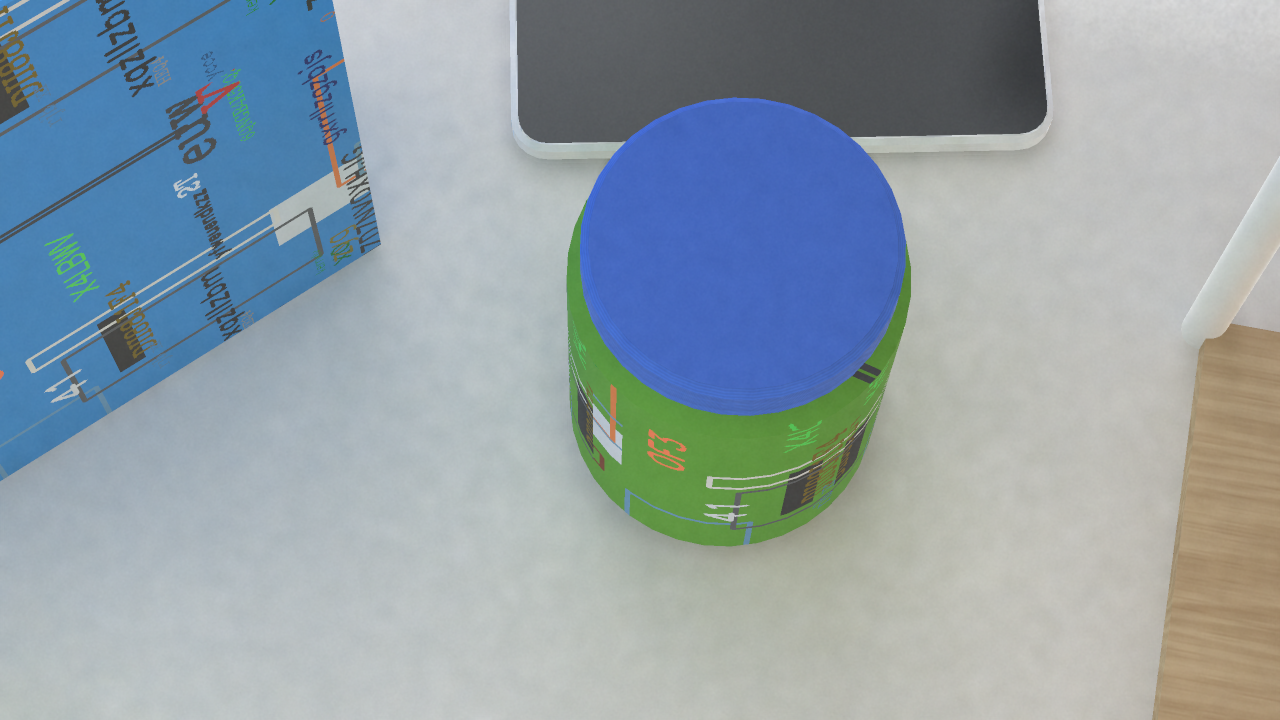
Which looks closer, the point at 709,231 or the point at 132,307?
the point at 709,231

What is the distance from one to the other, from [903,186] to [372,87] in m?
0.151

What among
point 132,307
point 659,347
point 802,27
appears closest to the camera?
point 659,347

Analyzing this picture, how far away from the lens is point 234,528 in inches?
27.79

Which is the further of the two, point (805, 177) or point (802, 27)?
point (802, 27)

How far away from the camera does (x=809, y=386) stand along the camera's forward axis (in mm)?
600

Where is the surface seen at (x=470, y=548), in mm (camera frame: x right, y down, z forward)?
(-45, 50, 705)

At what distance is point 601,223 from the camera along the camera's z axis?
0.611m

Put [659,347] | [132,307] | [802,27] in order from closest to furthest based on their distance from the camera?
[659,347] → [132,307] → [802,27]

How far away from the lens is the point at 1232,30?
760 mm

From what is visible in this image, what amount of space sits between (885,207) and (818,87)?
5.37 inches

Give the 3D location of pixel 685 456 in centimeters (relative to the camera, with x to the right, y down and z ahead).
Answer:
(1.1, 2.3, 63.3)

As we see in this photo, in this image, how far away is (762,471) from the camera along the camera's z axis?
640mm

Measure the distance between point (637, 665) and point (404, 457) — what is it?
0.084m

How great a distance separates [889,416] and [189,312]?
18.8cm

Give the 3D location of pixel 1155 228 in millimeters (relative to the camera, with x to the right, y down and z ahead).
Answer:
(143, -36, 739)

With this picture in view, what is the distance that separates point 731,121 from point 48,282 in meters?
0.165

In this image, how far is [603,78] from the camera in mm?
743

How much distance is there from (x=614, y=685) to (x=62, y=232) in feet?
0.617

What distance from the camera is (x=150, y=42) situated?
56.4cm

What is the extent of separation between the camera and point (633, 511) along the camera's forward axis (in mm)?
697

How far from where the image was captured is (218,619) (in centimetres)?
69.7

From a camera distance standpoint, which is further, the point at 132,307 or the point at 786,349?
the point at 132,307
